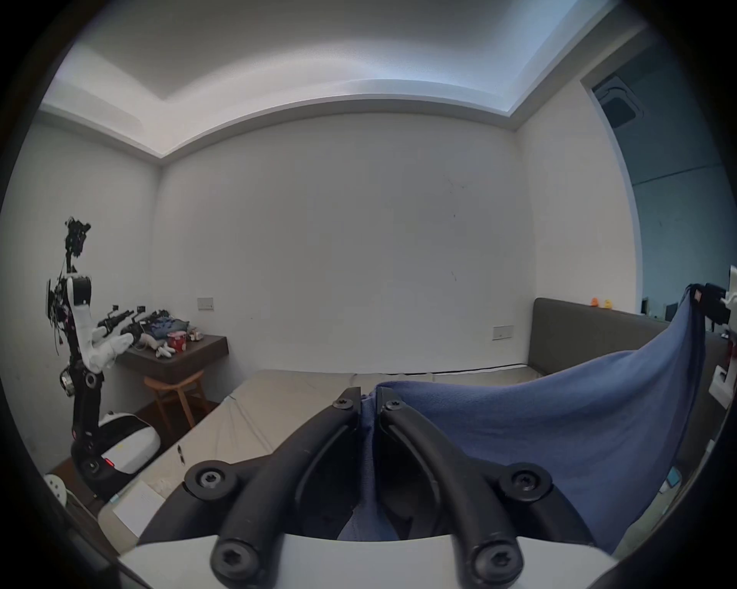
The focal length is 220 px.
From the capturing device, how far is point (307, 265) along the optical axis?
1.318m

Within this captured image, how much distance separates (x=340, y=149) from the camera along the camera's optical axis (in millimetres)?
1249

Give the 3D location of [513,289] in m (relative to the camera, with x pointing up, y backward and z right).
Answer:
(0.043, -1.279, 0.981)

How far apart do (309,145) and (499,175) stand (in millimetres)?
1344

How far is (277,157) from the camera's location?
1268mm

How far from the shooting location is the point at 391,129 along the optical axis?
121.9cm

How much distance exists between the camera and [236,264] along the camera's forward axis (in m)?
1.331

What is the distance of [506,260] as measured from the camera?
4.152 feet

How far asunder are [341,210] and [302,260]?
1.289 ft

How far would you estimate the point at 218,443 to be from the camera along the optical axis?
618 millimetres

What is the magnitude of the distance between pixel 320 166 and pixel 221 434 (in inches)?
63.03

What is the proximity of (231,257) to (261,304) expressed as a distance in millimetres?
411

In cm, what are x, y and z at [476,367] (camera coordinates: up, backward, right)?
(-49.8, -133.6, 73.7)

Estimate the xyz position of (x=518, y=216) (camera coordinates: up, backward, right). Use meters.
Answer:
(0.556, -1.231, 1.043)

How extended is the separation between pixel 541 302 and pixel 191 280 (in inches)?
100.82

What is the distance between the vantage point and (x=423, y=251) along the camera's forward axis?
4.218 ft

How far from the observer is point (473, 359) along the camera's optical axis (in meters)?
1.331

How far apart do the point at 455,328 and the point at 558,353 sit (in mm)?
707
